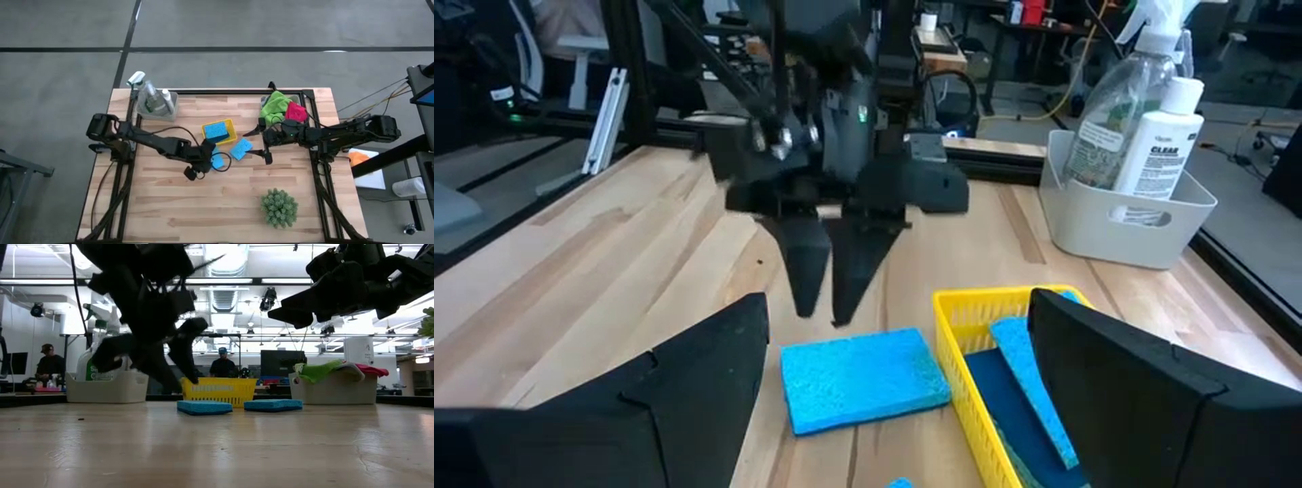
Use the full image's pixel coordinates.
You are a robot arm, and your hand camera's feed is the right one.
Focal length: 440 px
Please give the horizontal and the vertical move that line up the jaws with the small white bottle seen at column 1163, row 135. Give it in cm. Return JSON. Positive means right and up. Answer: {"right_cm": 26.2, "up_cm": 0.3}
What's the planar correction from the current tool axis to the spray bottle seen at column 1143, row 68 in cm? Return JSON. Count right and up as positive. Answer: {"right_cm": 25.9, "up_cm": 6.2}
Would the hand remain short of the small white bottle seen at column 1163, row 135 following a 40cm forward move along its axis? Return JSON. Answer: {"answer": false}
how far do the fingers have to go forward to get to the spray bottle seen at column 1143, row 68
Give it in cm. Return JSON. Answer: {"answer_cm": 36.2}
